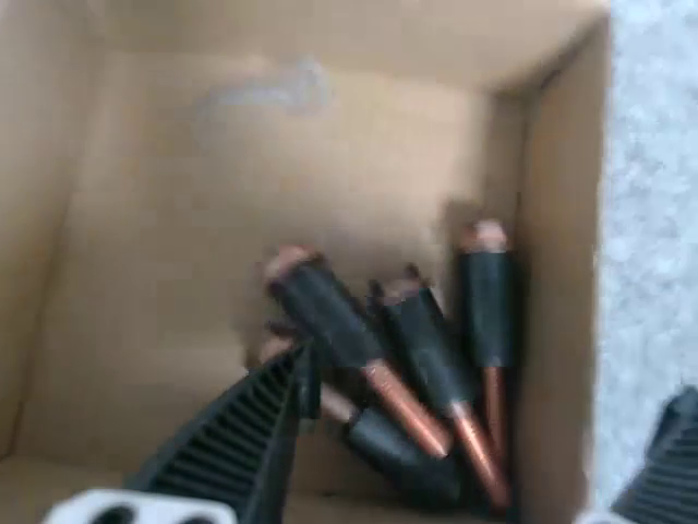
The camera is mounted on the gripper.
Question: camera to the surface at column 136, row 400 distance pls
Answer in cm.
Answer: About 15.0 cm.

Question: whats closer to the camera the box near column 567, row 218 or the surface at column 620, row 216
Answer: The box near column 567, row 218.

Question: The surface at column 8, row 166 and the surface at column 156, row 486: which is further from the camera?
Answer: The surface at column 8, row 166.

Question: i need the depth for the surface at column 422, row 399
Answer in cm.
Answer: About 14.5 cm.

